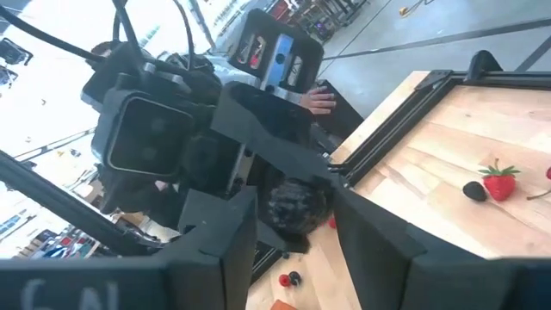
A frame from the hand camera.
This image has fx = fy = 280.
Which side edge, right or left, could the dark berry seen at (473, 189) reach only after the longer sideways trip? left
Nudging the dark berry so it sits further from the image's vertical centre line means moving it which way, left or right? right
